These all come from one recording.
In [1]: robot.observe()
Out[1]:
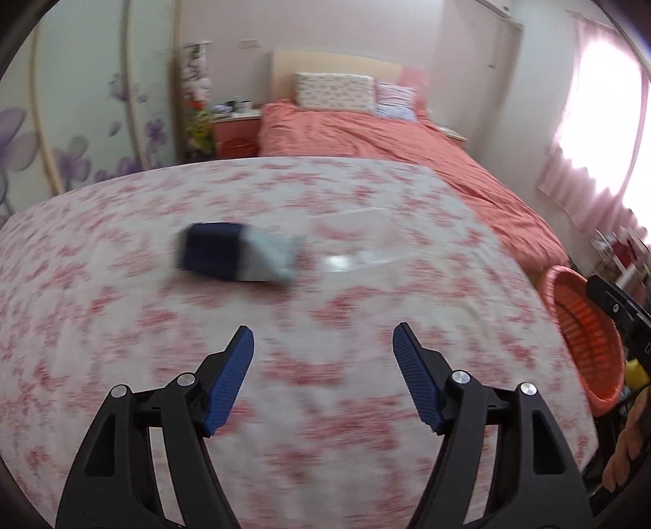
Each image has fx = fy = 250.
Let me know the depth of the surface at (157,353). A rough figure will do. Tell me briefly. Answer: Roughly 16 cm from the viewpoint.
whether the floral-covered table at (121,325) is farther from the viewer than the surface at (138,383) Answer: yes
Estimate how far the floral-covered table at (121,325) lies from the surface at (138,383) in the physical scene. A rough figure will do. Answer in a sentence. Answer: That's roughly 6 cm.
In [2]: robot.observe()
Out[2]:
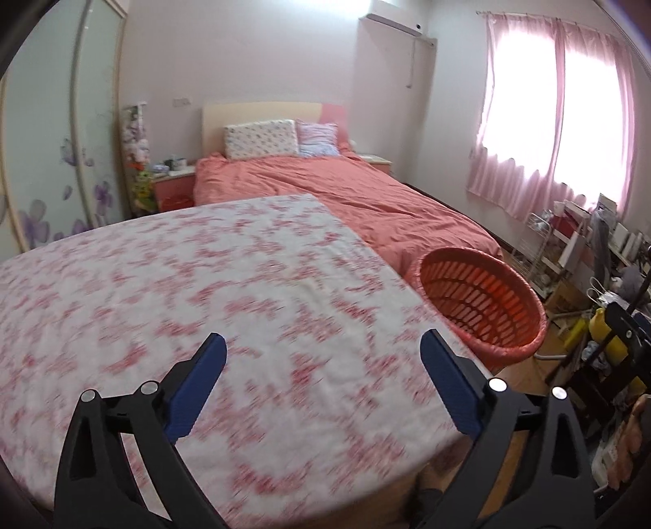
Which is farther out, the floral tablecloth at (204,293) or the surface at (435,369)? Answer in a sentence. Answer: The farther one is the floral tablecloth at (204,293).
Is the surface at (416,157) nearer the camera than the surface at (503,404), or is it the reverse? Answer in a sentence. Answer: I'd say the surface at (503,404).
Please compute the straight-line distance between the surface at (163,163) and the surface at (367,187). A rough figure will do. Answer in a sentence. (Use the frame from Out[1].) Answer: I get 202 cm.
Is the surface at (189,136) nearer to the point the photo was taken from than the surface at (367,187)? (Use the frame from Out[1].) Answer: no
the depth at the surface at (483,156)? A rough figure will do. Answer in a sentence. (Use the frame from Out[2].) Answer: I'd say 211 cm.
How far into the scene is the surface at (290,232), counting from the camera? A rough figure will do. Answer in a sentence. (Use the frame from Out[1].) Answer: The depth is 27 cm.
